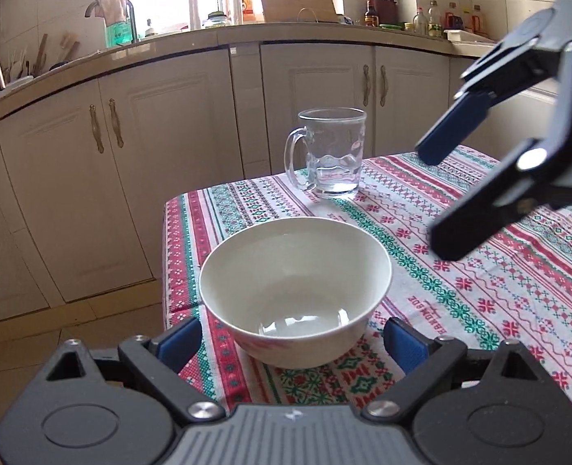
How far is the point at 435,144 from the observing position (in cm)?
15.8

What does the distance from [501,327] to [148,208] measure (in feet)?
2.973

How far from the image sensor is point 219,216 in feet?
1.120

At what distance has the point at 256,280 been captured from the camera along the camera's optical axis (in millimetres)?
204

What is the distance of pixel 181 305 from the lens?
22.0cm

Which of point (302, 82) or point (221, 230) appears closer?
point (221, 230)

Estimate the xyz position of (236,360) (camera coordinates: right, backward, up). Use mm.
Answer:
(-31, -175, -79)

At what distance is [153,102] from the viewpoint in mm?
723

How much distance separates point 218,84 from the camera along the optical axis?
0.764 m

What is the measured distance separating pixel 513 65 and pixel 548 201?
9.8cm

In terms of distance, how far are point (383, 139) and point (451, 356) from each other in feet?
3.481

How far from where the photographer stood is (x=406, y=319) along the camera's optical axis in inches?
7.49

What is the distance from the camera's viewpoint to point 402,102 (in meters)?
0.974

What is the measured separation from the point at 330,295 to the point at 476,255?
149mm

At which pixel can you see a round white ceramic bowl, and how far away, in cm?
(296, 288), 21.6 cm

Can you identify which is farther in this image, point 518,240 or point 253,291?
point 518,240

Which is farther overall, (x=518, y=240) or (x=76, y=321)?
(x=76, y=321)

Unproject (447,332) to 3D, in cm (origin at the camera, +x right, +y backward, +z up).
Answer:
(10.8, -17.6, -6.6)

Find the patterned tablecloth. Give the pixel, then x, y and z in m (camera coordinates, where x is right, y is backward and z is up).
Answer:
(481, 284), at (0.158, -0.208, -0.041)
